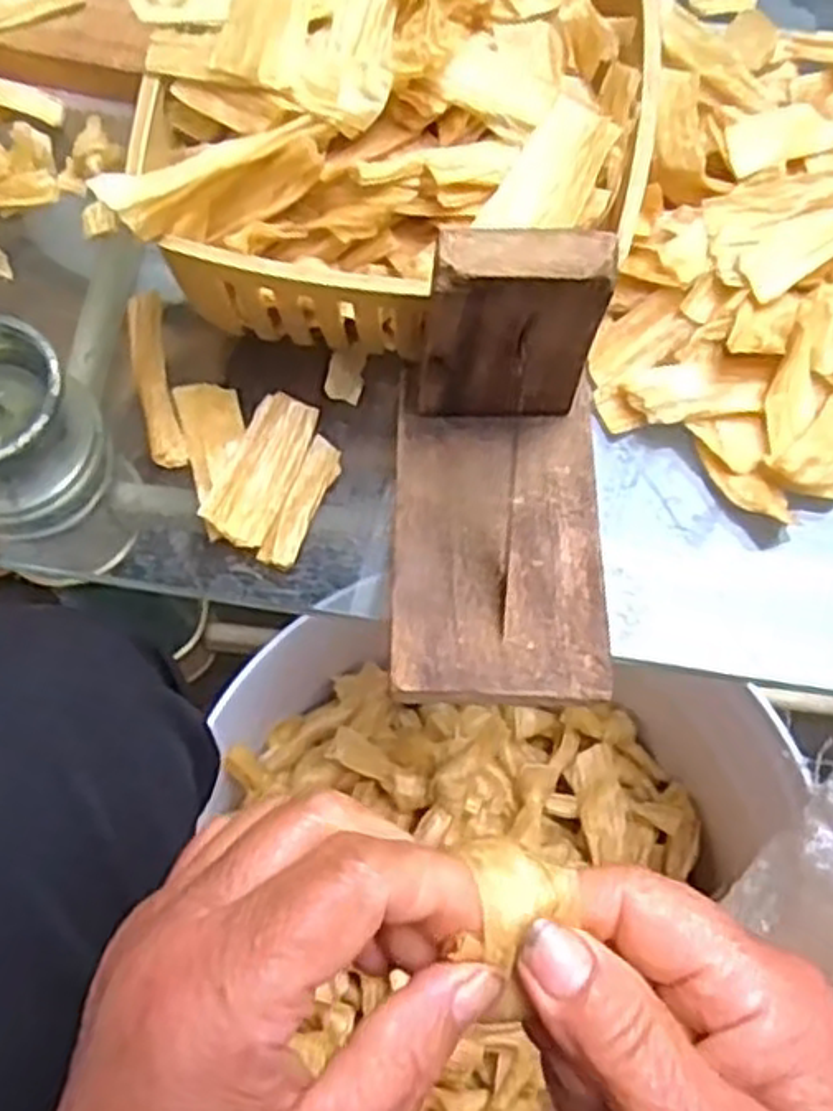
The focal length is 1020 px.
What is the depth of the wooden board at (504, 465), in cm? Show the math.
Endpoints: (507, 229), (501, 699)
True size ≈ 15.3 cm
Apparent size = √((507 - 501)² + (699 - 229)²) = 470 px
Depth = focal length · true size / apparent size = 1020 · 15.3 / 470 = 33.2 cm
